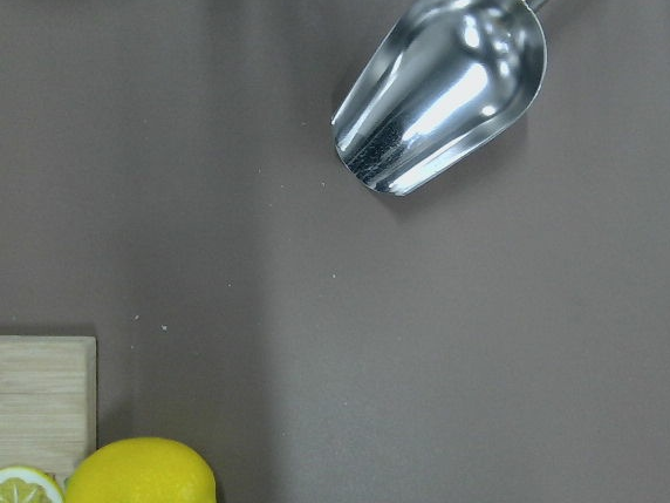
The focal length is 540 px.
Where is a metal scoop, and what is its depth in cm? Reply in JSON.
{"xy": [457, 72], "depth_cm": 35.1}
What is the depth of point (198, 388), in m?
0.36
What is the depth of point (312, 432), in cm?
36.9
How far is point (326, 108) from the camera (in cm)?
36.9
